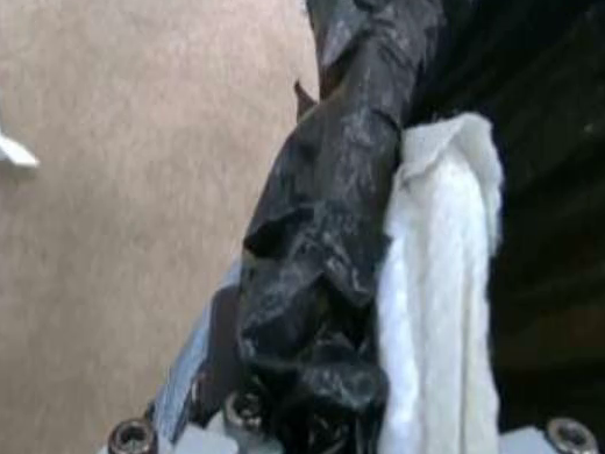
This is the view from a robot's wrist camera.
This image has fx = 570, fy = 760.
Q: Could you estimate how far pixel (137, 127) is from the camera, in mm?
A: 657 mm.
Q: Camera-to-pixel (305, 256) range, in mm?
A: 106 mm.
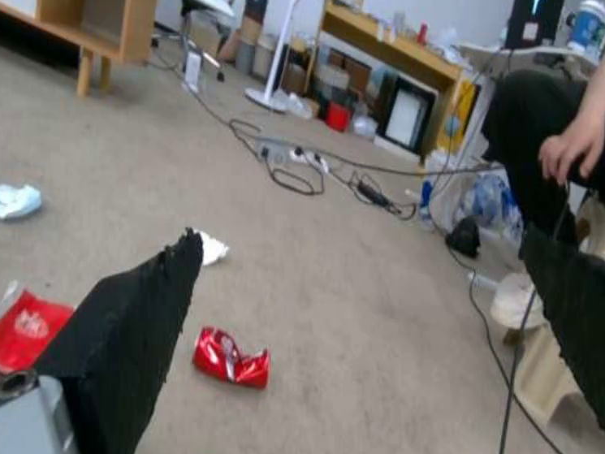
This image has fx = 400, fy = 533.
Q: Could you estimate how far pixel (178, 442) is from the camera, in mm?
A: 562 mm.
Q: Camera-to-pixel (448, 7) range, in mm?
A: 4124 mm.
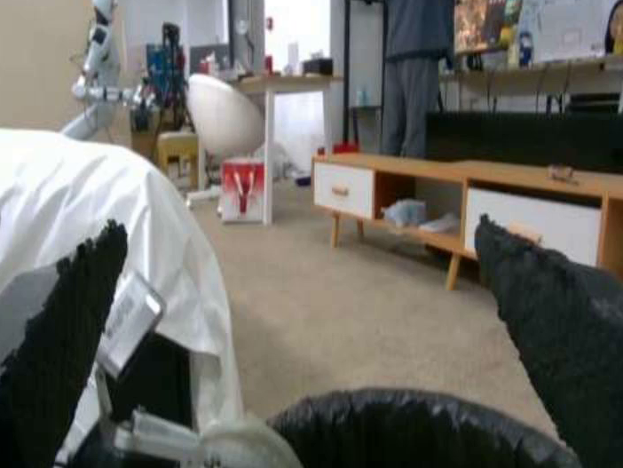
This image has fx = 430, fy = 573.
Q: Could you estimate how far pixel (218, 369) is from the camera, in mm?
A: 692 mm.
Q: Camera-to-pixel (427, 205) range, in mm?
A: 2094 mm.
